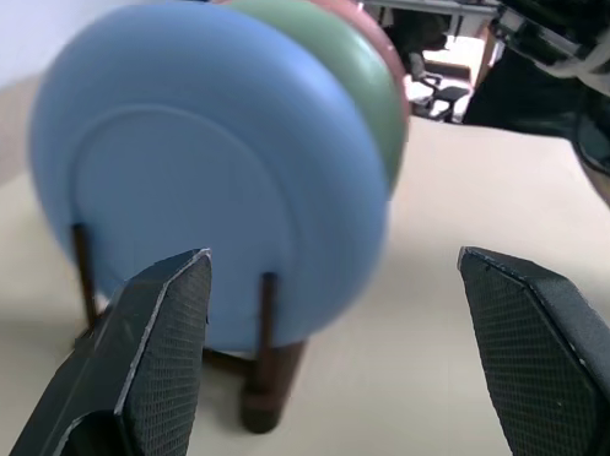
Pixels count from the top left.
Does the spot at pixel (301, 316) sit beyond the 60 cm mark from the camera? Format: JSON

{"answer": false}

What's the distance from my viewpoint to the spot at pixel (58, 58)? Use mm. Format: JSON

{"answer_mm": 211}

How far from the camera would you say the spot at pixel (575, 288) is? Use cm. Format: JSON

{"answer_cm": 7.6}

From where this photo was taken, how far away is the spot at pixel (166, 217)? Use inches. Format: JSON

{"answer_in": 8.9}

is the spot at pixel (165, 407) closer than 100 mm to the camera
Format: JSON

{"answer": true}

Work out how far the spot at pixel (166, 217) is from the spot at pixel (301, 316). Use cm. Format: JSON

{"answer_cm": 8.2}

